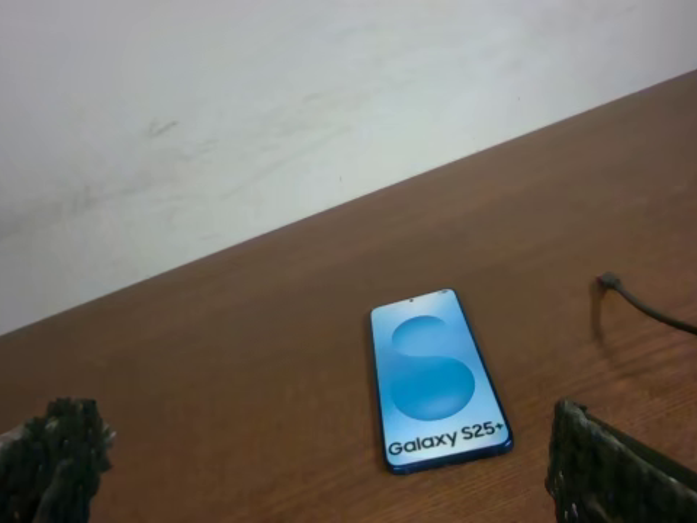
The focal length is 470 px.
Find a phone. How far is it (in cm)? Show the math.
Pixel: (443, 419)
Endpoints: (378, 391), (485, 369)
Apparent size = √((485 - 378)² + (391 - 369)²) = 109 px
Physical size ≈ 7.3 cm
Depth = focal length · physical size / apparent size = 470 · 7.3 / 109 = 31.5 cm
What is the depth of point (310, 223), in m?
0.62
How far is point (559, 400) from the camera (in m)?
0.29
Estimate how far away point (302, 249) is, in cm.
56.8
